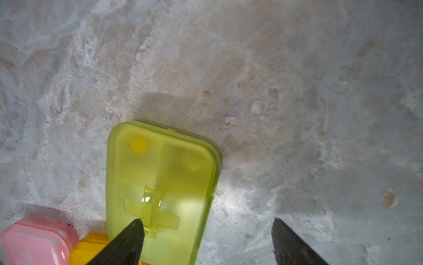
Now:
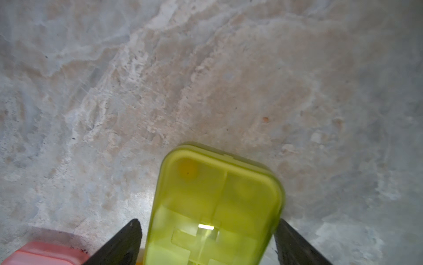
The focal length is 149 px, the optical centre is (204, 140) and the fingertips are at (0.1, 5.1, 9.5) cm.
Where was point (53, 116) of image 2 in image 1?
[29, 102]
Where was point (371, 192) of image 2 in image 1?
[315, 161]
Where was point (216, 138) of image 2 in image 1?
[165, 114]
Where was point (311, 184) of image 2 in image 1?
[257, 156]
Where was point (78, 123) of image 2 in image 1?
[50, 108]
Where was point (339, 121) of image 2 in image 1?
[275, 90]
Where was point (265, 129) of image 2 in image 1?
[207, 103]
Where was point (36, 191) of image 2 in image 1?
[25, 171]
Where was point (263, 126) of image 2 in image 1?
[205, 100]
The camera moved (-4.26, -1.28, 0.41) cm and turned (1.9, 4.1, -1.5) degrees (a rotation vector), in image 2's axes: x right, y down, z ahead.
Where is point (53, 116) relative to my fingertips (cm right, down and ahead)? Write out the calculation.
In image 1: (29, 102)
Lens distortion: small
With the camera's turn undone = (29, 102) rotated by (-1.9, -4.1, 1.5) degrees = (4, 99)
Disparity in x = 4 - 53 = -49 px
Pixels from centre = 4 - 204 = -200 px
Depth = (focal length * move right - pixels from centre * move ahead) / disparity = (149 * (-4.26) - (-200) * 0.41) / (-49) = (-634.74 - (-82)) / (-49) = -552.74 / (-49) = 11.3 cm
Right of the camera = (x - centre x) * depth / focal length = (53 - 204) * 11.3 / 149 = -11.5 cm
Down from the camera = (y - centre y) * depth / focal length = (116 - 140) * 11.3 / 149 = -1.8 cm
Offset = (right, down, depth) - fingertips = (-11.5, -1.8, 11.3) - (0.1, 5.1, 9.5) = (-11.6, -6.9, 1.8) cm
Is that point where the fingertips would close? no
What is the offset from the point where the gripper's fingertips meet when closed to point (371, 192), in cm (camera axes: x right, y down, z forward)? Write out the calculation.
In image 1: (315, 161)
Lens distortion: small
With the camera's turn undone = (315, 161) rotated by (-1.9, -4.1, 1.5) degrees = (299, 168)
Disparity in x = 299 - 371 = -72 px
Pixels from centre = 299 - 204 = 95 px
Depth = (focal length * move right - pixels from centre * move ahead) / disparity = (149 * (-4.26) - 95 * 0.41) / (-72) = (-634.74 - 38.95) / (-72) = -673.69 / (-72) = 9.4 cm
Right of the camera: about 10.5 cm
Down from the camera: about 3.0 cm
Offset = (right, down, depth) - fingertips = (10.5, 3.0, 9.4) - (0.1, 5.1, 9.5) = (10.4, -2.1, -0.1) cm
Is that point where the fingertips would close? no
